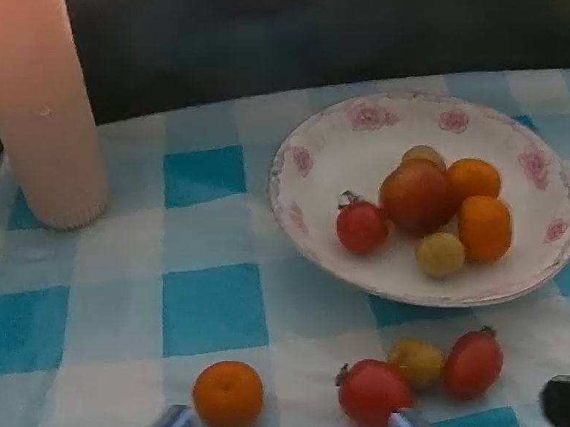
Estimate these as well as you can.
**Question:** Which side of the red tomato at x=475, y=359 is the flowered plate at x=344, y=149 on in the image, left or right?
Options: left | right
**Answer:** left

**Question:** Regarding the picture, is the flowered plate at x=344, y=149 down or up from the red tomato at x=475, y=359?
Options: down | up
**Answer:** up

**Question:** Based on the image, is the brown fruit at x=418, y=199 less than 16 mm across?
Options: Yes | No
**Answer:** No

**Question:** If the brown fruit at x=418, y=199 marks the destination, how far should the flowered plate at x=344, y=149 travel left/right, up/down and forward/back as the camera sees it?
Options: left 35 mm, down 44 mm and back 62 mm | left 35 mm, up 44 mm and back 62 mm | right 35 mm, down 44 mm and back 62 mm | right 35 mm, up 44 mm and back 62 mm
**Answer:** right 35 mm, down 44 mm and back 62 mm

